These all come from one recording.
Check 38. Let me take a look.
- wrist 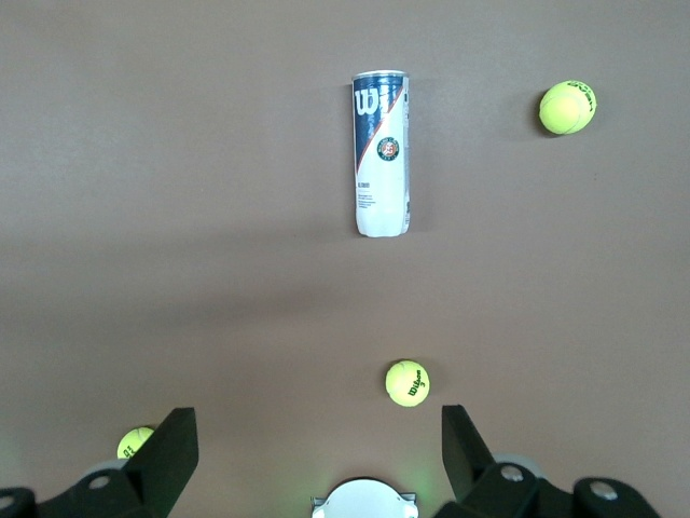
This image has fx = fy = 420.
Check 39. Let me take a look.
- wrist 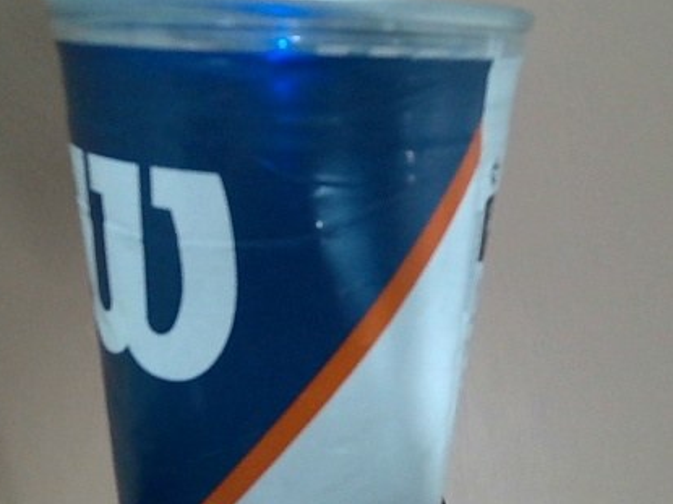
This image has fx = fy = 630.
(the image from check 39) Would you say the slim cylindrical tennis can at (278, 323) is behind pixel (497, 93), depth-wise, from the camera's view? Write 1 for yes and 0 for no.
0
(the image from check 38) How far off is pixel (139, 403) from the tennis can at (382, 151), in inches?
23.2 inches
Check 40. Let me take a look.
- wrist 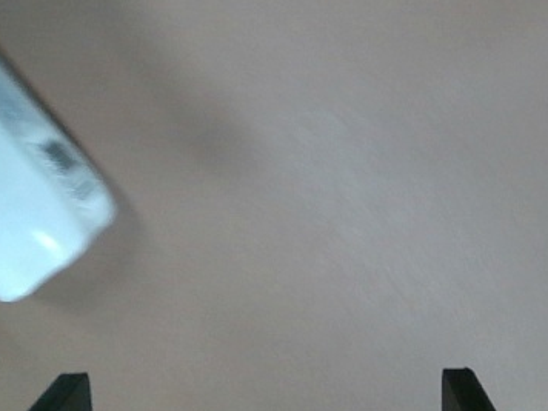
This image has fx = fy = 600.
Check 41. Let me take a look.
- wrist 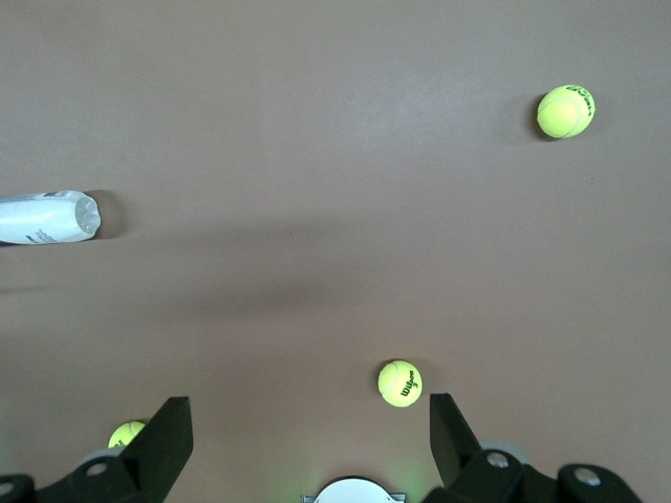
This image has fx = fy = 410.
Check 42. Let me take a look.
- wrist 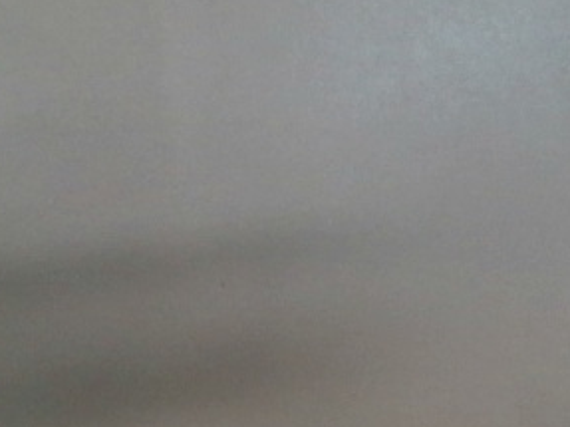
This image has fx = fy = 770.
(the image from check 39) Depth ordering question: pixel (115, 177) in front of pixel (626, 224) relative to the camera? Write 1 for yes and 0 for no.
1
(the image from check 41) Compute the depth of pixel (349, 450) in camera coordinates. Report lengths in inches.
27.7 inches
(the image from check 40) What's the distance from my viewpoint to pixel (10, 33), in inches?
11.6 inches
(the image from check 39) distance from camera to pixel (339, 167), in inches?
3.4 inches
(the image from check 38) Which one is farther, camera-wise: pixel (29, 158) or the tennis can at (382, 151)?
pixel (29, 158)
